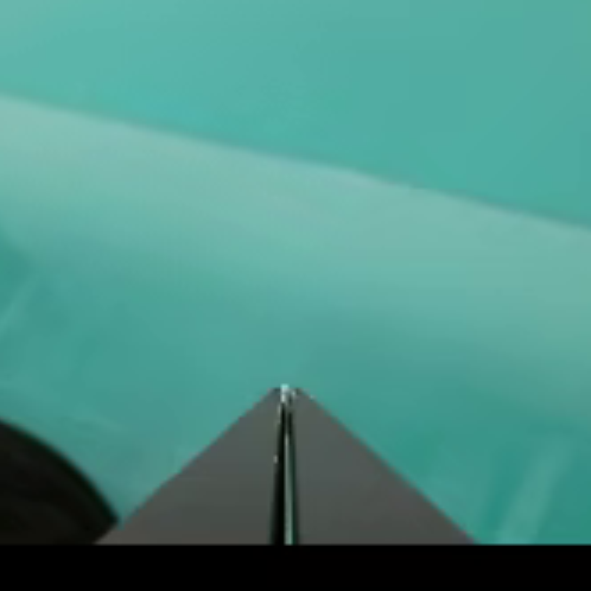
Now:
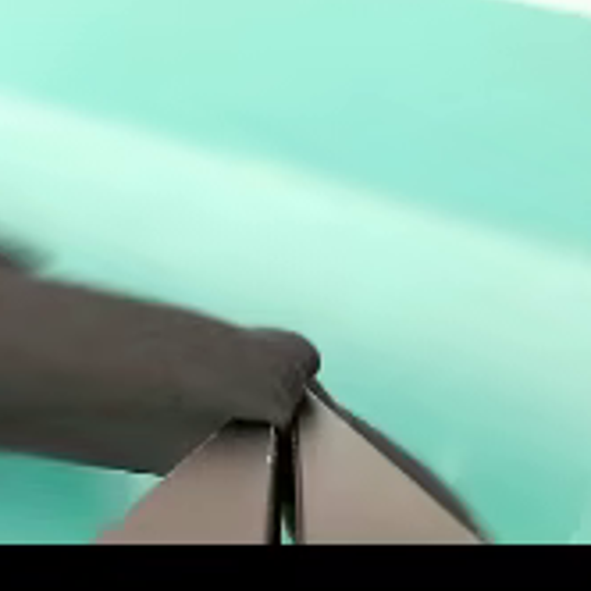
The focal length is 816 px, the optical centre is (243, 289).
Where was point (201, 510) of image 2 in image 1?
on the gripper
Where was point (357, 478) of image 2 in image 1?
on the gripper
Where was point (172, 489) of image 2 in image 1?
on the gripper
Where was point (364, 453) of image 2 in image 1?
on the gripper
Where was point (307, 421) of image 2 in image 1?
on the gripper
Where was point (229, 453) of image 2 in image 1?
on the gripper
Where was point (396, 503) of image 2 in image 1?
on the gripper
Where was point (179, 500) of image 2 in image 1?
on the gripper
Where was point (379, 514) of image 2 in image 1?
on the gripper
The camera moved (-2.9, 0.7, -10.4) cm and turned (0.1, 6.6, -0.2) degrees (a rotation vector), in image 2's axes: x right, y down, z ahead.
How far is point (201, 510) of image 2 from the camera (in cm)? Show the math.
Same point in image 1: it moves with the camera, so can't triangulate
Depth ≈ 11.1 cm
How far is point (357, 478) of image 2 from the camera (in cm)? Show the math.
Same point in image 1: it moves with the camera, so can't triangulate
Depth ≈ 12.0 cm
